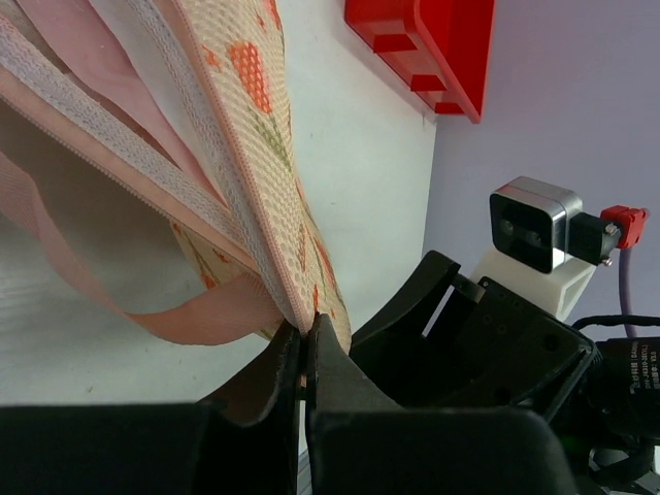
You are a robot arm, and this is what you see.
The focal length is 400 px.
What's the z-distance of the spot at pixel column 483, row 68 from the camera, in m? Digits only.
0.707
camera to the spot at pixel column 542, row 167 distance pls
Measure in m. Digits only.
0.734
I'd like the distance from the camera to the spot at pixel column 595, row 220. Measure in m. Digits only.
0.197
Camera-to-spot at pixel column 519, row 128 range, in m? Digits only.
0.746
